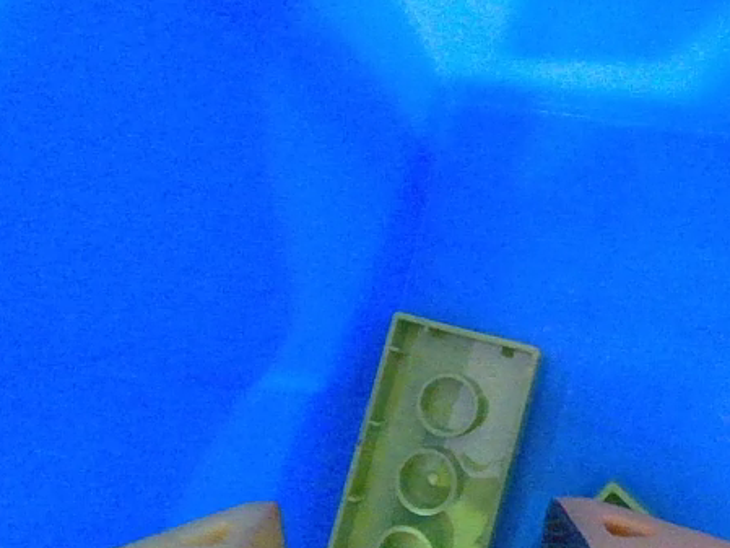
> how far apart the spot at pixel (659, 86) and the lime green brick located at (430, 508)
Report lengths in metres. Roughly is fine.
about 0.10 metres
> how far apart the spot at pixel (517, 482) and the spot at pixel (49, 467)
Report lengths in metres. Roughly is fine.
about 0.09 metres
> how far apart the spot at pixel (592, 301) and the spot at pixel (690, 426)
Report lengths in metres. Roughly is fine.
about 0.03 metres
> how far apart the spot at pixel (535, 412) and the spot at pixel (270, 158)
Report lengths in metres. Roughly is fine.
about 0.08 metres
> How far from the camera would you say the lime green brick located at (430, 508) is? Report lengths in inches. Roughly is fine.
about 5 inches
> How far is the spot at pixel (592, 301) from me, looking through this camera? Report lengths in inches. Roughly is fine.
about 5 inches
